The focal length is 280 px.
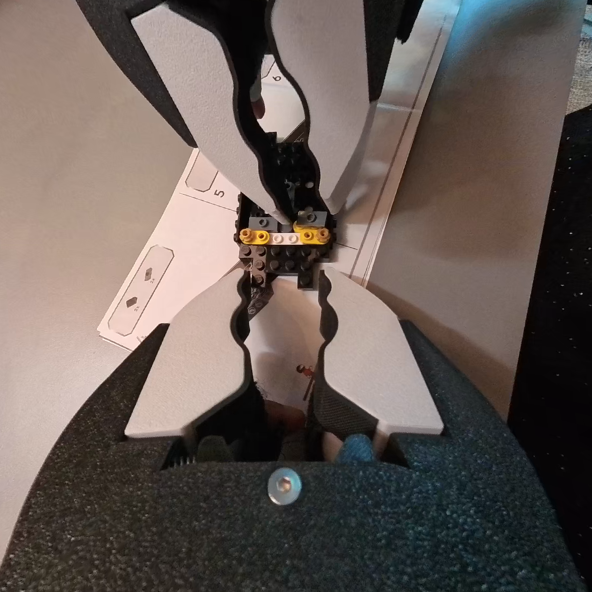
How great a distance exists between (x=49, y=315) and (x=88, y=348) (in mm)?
35

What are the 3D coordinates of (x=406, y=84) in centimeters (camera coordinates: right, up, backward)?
(7.1, 13.6, -18.2)

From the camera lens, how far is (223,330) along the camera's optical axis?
90 millimetres

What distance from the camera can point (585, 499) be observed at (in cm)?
11.7

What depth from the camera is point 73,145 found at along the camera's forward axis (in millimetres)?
194

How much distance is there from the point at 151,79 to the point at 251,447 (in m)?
0.153

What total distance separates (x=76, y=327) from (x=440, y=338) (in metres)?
0.196

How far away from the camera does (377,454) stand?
0.067 m

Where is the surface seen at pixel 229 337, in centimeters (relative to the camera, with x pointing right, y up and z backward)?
(-2.1, -1.3, -8.7)

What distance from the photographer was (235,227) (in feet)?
0.542

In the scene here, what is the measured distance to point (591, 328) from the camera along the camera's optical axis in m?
0.132

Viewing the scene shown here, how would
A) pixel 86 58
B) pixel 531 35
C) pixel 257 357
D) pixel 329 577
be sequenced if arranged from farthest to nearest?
pixel 86 58, pixel 531 35, pixel 257 357, pixel 329 577

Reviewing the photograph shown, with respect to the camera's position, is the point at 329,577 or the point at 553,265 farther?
the point at 553,265

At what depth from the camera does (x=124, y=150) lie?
189 millimetres

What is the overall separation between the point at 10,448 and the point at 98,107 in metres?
0.228

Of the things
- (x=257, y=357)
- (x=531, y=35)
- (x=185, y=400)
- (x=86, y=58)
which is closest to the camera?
(x=185, y=400)

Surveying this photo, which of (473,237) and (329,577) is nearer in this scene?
(329,577)

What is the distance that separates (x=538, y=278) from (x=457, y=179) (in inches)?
2.62

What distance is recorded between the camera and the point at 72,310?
6.25 inches

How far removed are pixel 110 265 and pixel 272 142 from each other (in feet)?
0.402

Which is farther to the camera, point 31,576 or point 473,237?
point 473,237

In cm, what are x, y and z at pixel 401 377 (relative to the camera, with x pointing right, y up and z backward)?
(2.7, -2.1, -7.5)

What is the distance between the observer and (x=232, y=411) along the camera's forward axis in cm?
6.9
